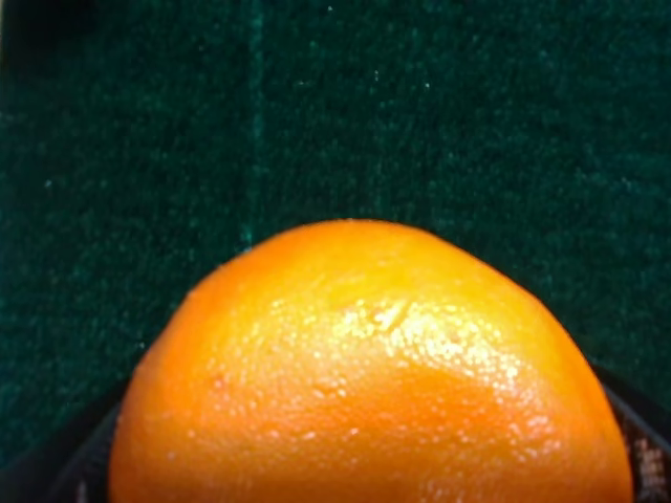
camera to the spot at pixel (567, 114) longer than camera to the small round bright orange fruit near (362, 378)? Yes.
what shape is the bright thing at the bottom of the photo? round, like a dome
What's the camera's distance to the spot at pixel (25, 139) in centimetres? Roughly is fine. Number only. 15
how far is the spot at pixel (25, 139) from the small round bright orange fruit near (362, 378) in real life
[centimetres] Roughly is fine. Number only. 11
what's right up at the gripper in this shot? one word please orange
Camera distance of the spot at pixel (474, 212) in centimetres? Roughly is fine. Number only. 16
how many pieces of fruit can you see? there is one piece of fruit.
